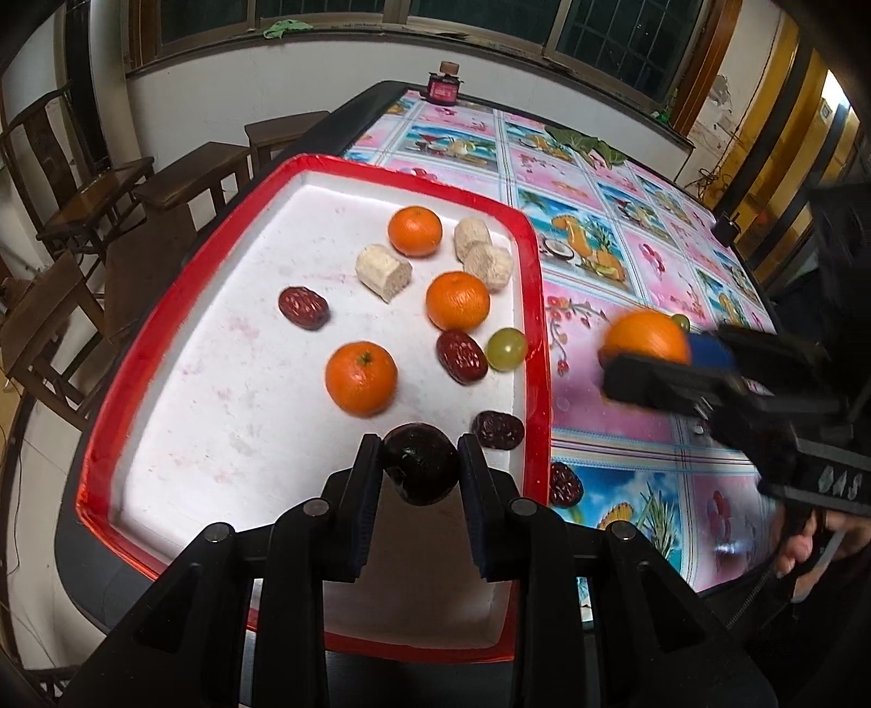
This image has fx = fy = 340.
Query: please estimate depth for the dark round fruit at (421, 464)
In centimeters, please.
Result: 10.6 cm.
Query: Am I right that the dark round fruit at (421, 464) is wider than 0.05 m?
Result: No.
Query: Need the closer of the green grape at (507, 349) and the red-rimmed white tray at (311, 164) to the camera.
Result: The green grape.
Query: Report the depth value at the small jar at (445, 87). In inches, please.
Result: 18.1 in.
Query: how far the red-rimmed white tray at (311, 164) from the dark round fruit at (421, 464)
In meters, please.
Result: 0.256 m.
